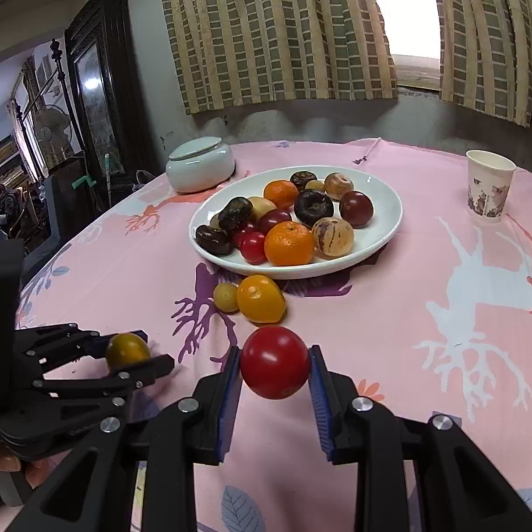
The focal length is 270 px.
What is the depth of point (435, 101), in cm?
64.6
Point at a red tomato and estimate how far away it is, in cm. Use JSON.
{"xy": [274, 362], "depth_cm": 10.2}
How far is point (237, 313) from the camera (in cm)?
23.9
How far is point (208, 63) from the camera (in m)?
0.78
